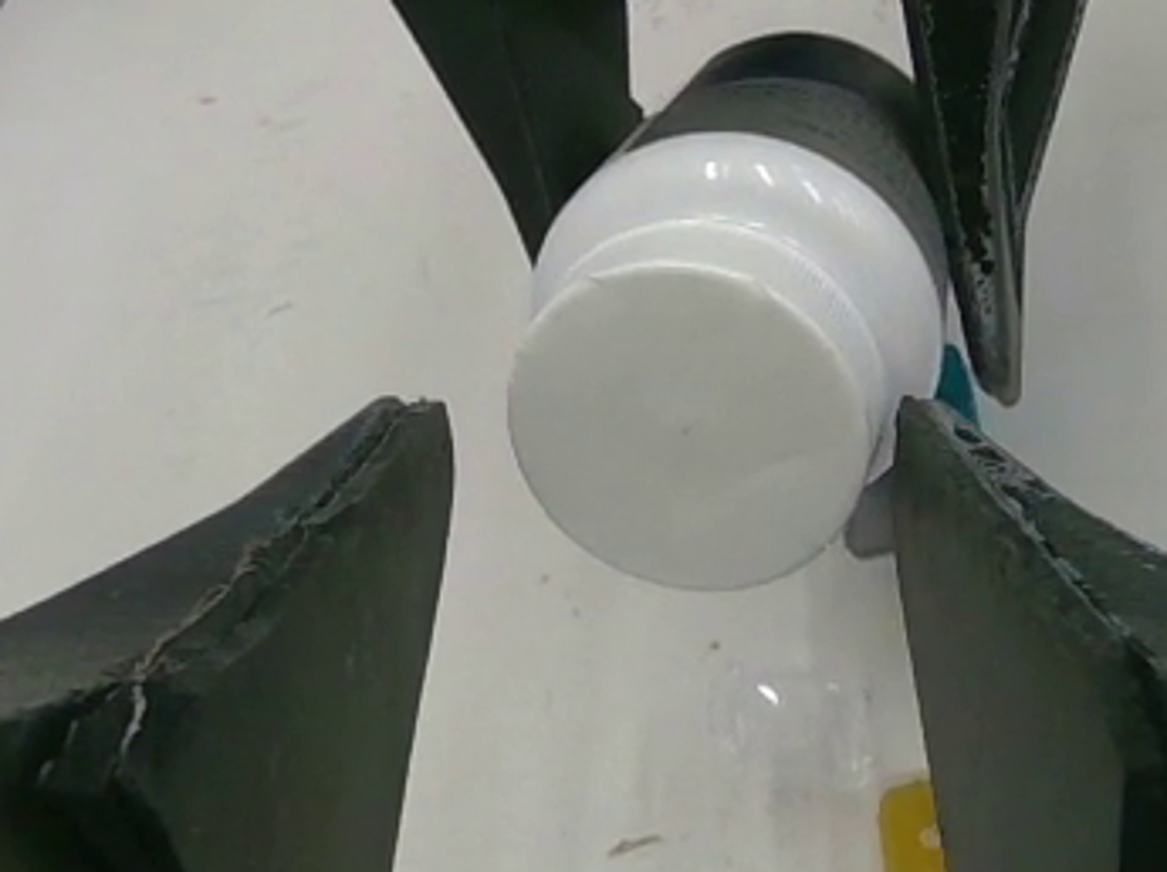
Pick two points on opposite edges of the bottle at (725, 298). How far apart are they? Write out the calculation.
Physical span ≈ 4.4 cm
Opposite edges: (568, 200), (895, 404)
Apparent span = √((895 - 568)² + (404 - 200)²) = 385 px
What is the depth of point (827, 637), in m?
0.362
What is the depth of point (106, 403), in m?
0.542
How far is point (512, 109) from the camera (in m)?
0.182
